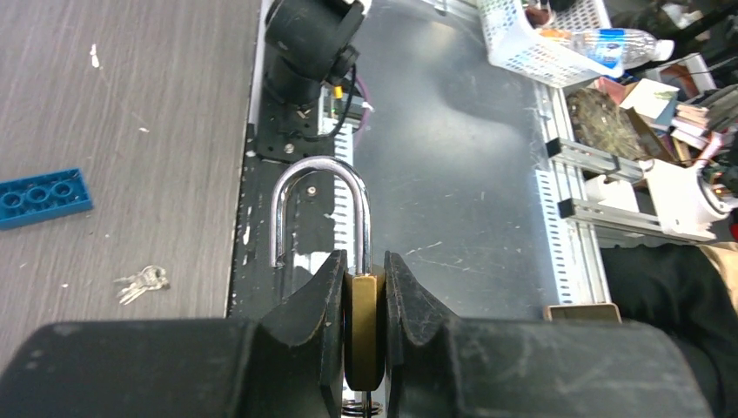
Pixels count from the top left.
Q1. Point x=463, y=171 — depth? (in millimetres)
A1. Maybe 554 mm.

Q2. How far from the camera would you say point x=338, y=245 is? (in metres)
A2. Approximately 0.425 m.

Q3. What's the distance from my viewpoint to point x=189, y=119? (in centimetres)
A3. That's 39.7 cm.

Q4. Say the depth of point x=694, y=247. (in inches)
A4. Looks like 30.1 in.

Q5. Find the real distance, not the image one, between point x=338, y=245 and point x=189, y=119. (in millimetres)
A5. Estimated: 209 mm.

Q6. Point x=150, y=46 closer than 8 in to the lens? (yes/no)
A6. no

